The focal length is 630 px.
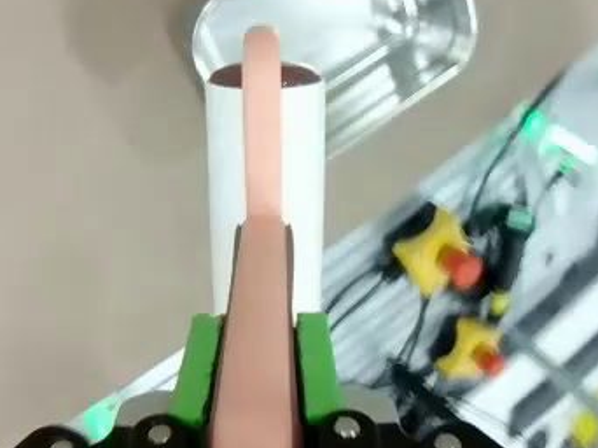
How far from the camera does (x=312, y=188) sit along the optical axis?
0.714 feet

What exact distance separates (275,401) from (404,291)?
2.354ft

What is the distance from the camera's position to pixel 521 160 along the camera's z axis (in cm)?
82.4

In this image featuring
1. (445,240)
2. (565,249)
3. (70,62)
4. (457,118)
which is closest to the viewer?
(70,62)

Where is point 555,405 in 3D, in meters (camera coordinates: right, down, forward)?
(0.519, 0.368, 1.182)

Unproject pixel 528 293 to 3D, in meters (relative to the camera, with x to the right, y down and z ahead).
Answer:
(0.384, 0.118, 1.011)

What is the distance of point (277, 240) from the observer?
0.18 metres

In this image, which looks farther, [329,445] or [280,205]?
[280,205]

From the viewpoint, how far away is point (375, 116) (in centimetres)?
39.0

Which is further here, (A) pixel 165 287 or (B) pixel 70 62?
(A) pixel 165 287

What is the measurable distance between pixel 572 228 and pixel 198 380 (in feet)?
3.26

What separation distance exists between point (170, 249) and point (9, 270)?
11.0cm

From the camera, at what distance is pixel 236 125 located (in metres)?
0.21

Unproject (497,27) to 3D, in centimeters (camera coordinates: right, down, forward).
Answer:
(16.5, -15.8, 48.7)

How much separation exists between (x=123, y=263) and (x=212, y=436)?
31.6 cm

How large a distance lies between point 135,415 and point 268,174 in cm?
9.1

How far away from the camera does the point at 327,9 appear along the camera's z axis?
39.7 cm

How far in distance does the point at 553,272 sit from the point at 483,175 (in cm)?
33.5

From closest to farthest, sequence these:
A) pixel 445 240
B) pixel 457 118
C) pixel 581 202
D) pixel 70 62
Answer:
pixel 70 62 → pixel 457 118 → pixel 445 240 → pixel 581 202

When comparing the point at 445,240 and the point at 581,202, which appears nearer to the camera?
the point at 445,240

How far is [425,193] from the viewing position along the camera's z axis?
29.77 inches

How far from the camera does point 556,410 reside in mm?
1219

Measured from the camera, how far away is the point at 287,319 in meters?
0.14
